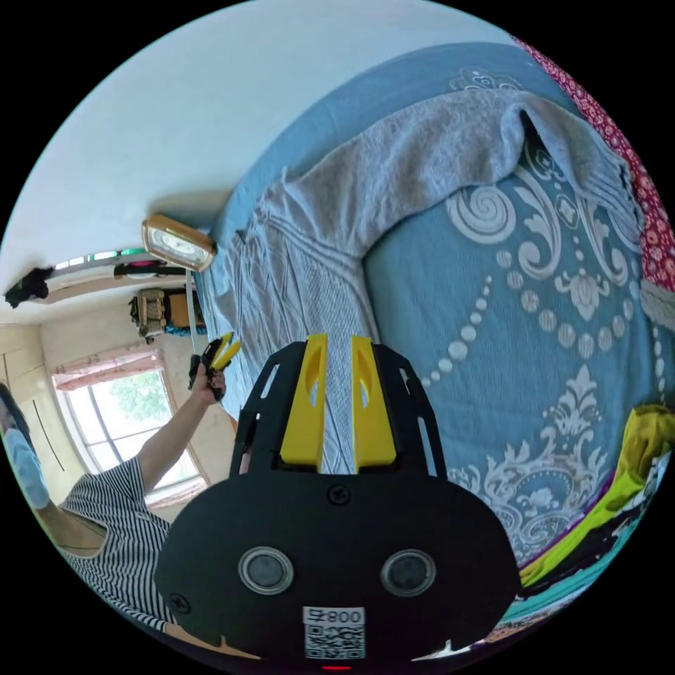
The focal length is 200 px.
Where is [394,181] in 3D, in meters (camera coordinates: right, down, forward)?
(0.076, -0.223, 0.214)

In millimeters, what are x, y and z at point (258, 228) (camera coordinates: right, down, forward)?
(-218, -304, 449)

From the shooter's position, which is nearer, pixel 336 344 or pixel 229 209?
pixel 336 344

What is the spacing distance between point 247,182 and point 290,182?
320mm

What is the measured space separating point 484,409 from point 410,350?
5.08 inches

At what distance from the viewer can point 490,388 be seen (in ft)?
0.631

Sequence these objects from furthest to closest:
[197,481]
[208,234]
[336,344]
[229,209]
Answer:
1. [197,481]
2. [208,234]
3. [229,209]
4. [336,344]

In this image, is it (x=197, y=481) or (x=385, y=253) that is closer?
(x=385, y=253)

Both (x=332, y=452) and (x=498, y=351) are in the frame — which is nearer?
(x=498, y=351)

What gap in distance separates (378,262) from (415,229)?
73mm

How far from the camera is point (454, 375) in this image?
0.736ft

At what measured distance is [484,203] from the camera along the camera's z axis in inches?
6.03

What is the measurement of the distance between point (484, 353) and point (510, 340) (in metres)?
0.035

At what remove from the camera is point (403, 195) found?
21.5 cm

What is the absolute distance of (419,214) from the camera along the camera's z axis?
21.1cm

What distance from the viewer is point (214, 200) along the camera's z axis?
634 mm

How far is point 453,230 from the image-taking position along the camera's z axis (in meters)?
0.189

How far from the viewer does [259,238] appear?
0.455 meters

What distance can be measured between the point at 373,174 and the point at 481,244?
18.9 cm

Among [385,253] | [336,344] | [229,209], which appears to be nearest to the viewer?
[385,253]

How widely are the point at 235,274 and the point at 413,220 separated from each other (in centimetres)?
59.5

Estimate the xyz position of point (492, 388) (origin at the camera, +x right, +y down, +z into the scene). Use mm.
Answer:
(183, 55, 191)

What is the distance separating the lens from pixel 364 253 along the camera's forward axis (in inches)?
11.11
